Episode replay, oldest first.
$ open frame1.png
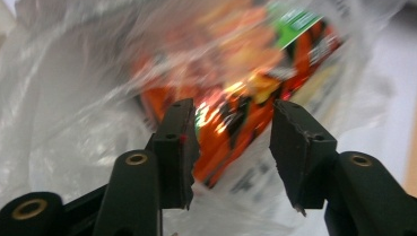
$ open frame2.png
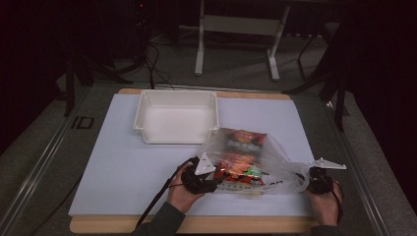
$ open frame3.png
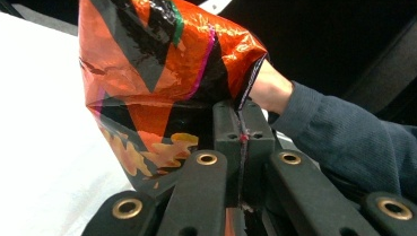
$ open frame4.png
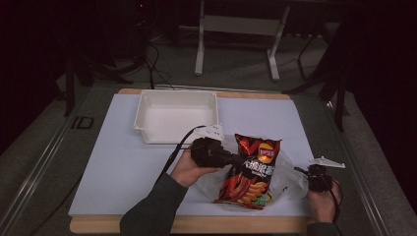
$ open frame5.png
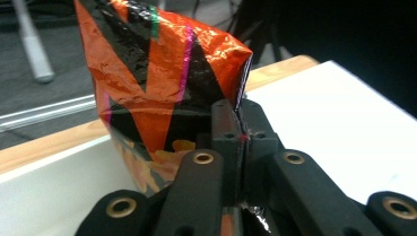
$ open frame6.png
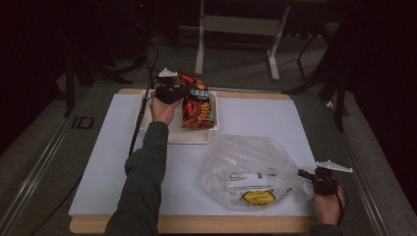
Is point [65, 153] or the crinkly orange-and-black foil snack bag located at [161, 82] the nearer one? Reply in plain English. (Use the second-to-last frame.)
I'd say the crinkly orange-and-black foil snack bag located at [161, 82].
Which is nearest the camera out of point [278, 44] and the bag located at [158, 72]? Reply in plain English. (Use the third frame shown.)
I'd say the bag located at [158, 72].
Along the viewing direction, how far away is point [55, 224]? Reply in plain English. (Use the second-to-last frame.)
That's 202 mm.
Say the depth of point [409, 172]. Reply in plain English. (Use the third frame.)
That's 340 mm.
